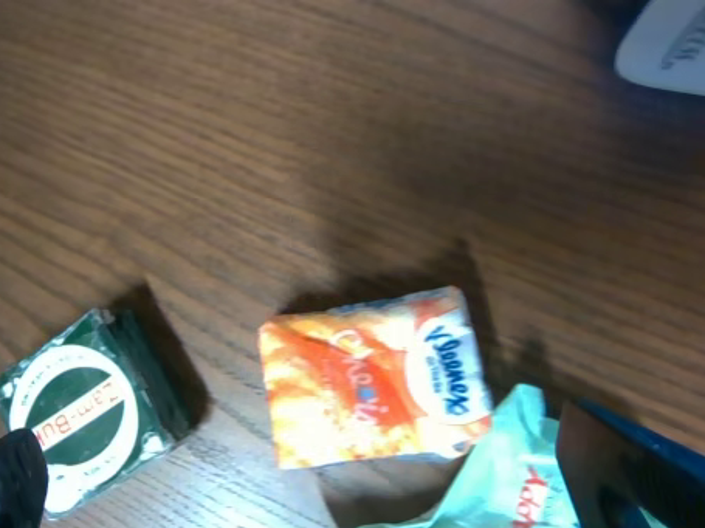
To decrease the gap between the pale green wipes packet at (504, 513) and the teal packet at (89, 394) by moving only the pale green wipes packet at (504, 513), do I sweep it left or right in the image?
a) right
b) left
b
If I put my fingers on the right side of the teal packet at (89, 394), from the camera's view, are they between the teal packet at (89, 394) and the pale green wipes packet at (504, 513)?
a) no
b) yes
b
